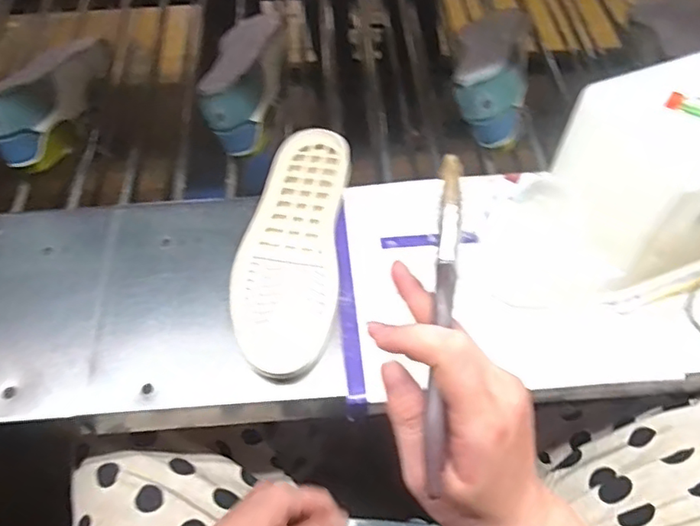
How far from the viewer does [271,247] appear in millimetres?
580

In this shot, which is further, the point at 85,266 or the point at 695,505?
the point at 85,266

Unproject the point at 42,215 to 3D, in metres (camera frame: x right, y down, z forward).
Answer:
(-0.330, -0.051, 0.612)

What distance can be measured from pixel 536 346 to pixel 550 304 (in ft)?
0.152

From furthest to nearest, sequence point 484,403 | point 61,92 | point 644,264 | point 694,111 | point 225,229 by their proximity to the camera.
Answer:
point 61,92
point 225,229
point 644,264
point 694,111
point 484,403

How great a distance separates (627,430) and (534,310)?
0.507ft

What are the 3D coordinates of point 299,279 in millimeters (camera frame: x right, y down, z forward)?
(-49, 16, 558)

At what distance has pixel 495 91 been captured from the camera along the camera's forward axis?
654mm

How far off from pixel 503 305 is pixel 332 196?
21.0 cm

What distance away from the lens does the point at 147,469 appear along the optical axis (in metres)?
0.546

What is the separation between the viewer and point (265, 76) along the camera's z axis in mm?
712

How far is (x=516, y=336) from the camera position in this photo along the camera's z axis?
53.8cm

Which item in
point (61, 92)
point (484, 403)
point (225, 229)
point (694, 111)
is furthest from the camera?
point (61, 92)

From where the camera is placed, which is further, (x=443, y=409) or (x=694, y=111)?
(x=694, y=111)

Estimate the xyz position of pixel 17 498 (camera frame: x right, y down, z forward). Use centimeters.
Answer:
(-51.3, 36.2, 88.0)

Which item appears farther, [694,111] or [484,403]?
[694,111]

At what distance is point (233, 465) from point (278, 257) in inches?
8.72

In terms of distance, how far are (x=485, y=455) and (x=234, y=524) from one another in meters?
0.270

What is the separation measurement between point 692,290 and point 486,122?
0.919 ft

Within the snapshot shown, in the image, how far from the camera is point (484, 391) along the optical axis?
27.0 cm

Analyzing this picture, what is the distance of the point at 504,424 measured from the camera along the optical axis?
27.2 centimetres

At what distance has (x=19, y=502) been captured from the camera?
0.881 metres

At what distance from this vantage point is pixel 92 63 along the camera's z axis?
0.759m
